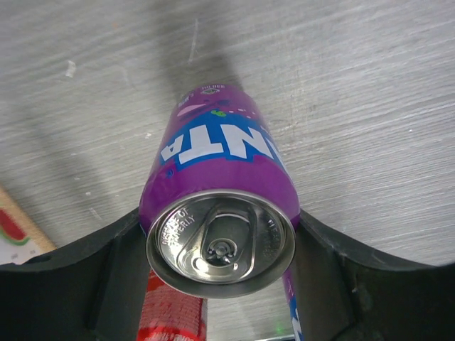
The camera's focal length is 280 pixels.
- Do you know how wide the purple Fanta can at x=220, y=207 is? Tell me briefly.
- Edge to edge, the purple Fanta can at x=220, y=207 spans 2.3 inches.
